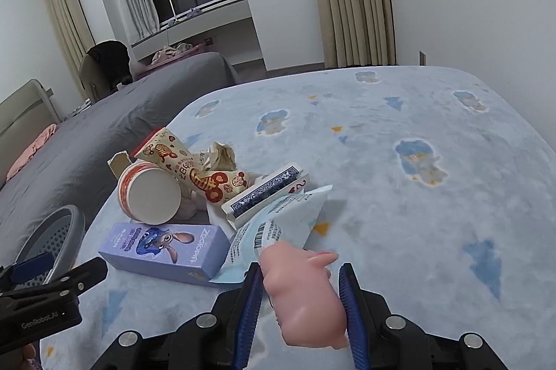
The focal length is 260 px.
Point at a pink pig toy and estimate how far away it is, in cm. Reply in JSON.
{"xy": [309, 311], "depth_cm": 9.0}
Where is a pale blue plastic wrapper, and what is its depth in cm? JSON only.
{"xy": [290, 216], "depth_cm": 20.2}
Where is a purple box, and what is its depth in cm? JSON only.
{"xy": [169, 251], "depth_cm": 20.3}
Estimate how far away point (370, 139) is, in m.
0.315
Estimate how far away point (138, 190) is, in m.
0.205
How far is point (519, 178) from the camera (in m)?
0.222
